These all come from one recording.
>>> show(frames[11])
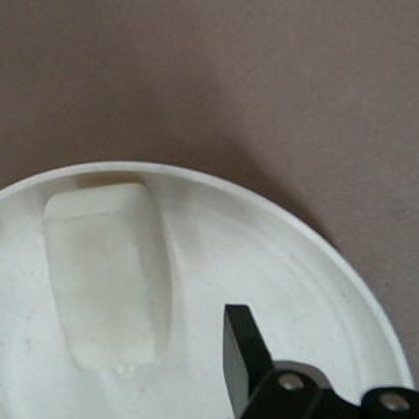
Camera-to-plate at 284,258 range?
187 mm
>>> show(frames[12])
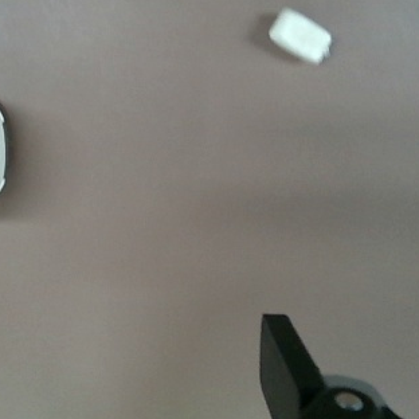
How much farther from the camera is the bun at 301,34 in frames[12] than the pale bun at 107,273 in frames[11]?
373 mm
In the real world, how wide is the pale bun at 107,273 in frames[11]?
44 mm
